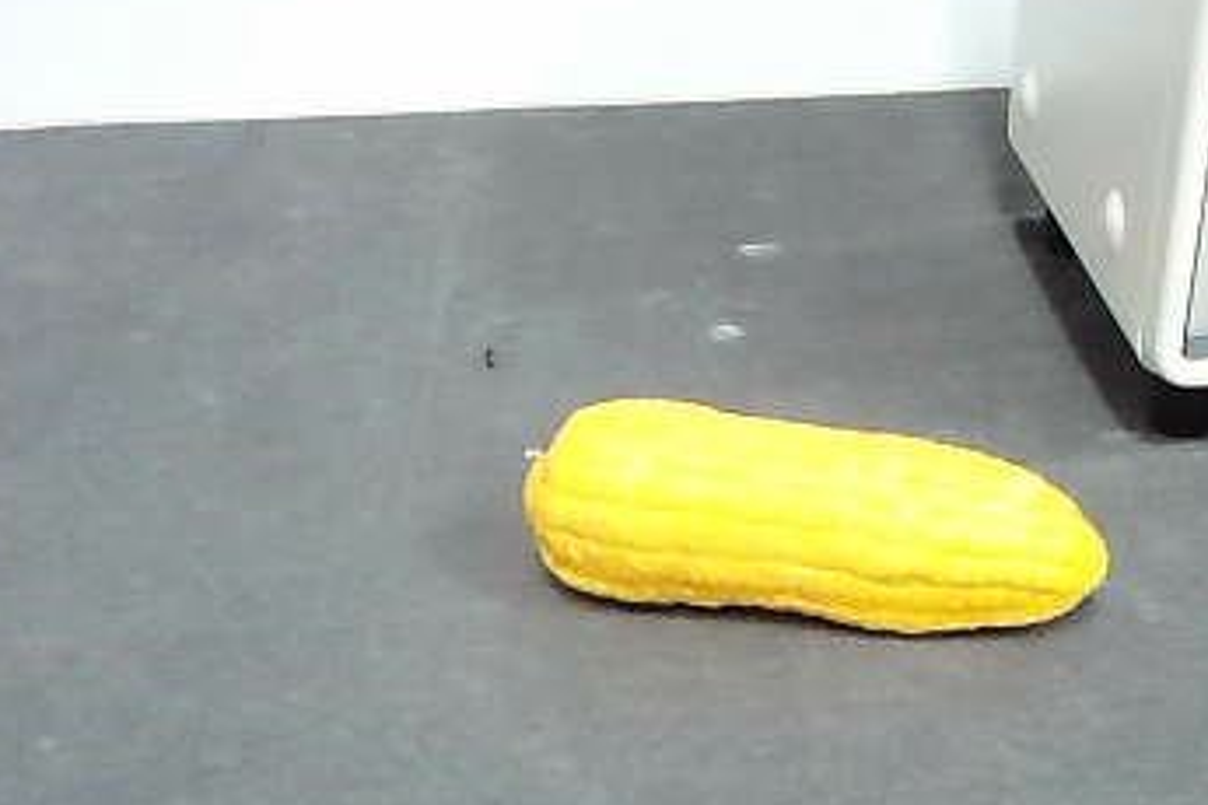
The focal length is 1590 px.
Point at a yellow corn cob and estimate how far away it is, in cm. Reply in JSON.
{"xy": [663, 502], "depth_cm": 35.7}
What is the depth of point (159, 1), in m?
0.689
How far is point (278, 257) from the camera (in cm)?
57.9
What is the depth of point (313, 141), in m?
0.690
